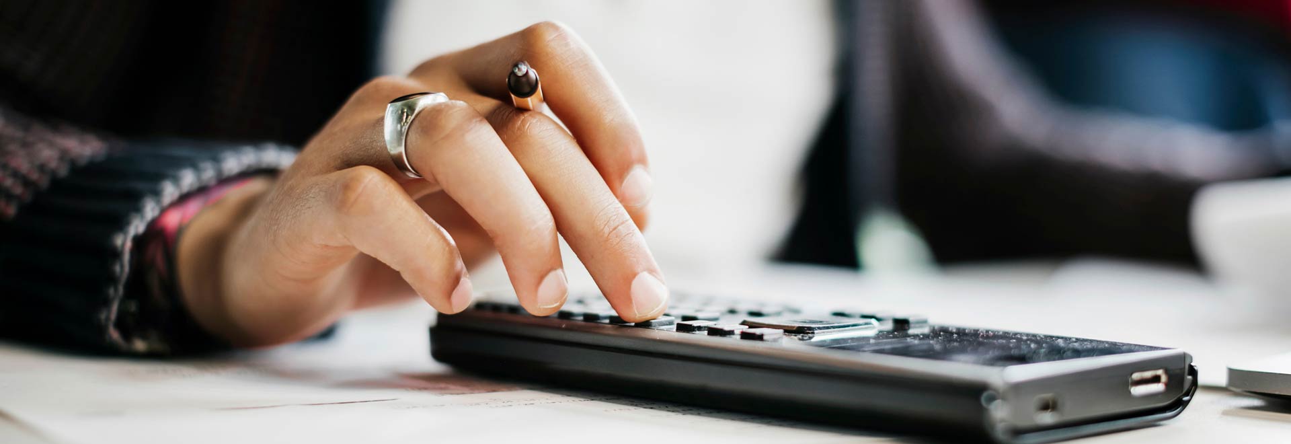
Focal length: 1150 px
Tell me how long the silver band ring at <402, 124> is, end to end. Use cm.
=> 2.1
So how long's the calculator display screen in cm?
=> 7.3
